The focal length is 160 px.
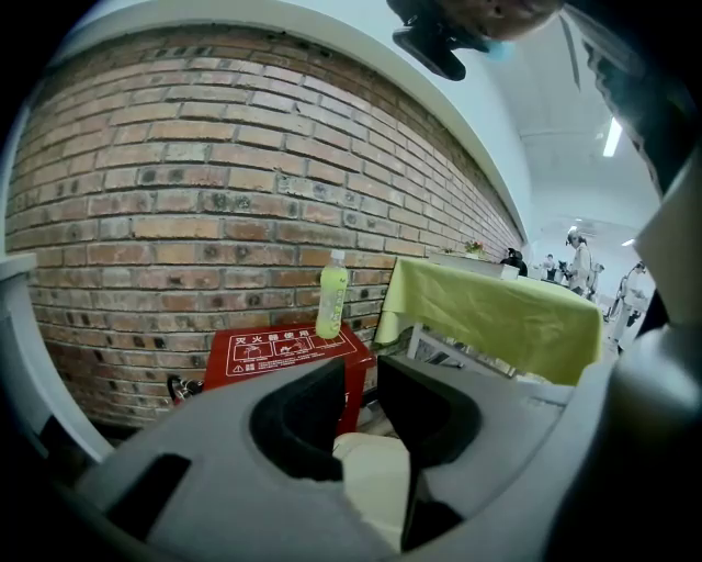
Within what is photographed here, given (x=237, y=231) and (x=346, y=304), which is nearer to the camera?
(x=237, y=231)

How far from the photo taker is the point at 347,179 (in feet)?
1.457

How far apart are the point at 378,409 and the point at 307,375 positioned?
2.818 ft

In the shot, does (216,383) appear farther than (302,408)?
Yes

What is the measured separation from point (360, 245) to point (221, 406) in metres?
0.501

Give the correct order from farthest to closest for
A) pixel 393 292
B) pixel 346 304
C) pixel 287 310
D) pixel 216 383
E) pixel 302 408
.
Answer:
pixel 393 292, pixel 346 304, pixel 287 310, pixel 216 383, pixel 302 408

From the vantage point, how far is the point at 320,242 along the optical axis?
1.462 ft

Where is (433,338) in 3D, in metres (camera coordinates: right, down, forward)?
(0.259, 0.198, 0.494)

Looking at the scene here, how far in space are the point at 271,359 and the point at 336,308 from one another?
0.180m

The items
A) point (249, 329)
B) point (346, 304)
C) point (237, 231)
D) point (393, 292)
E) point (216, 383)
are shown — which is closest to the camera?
point (216, 383)

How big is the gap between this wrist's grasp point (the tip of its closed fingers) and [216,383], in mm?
293

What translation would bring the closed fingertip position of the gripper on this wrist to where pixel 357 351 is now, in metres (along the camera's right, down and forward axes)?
(-0.002, 0.121, 0.263)

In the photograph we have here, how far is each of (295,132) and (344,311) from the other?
1.786 feet

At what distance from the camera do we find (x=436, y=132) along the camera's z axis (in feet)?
1.942

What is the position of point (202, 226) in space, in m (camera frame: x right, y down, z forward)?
(-0.341, -0.115, 0.288)

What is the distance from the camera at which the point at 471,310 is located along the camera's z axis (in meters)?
0.369

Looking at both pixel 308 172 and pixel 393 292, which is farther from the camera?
pixel 393 292

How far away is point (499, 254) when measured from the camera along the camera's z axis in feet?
4.717

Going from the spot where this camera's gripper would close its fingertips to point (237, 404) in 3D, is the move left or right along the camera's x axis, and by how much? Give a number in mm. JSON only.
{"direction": "left", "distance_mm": 56}

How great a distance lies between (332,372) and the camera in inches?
3.55

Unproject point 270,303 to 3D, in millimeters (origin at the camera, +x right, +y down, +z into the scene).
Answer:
(-222, 68, 410)

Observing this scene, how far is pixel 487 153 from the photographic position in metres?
0.651

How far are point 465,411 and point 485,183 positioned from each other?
1.515 metres

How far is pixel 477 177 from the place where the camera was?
0.873 meters

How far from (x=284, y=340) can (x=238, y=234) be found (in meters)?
0.273

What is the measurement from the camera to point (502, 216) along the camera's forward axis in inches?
52.16

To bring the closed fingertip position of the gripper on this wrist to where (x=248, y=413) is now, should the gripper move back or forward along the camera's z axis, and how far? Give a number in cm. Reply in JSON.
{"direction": "back", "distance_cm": 6.4}
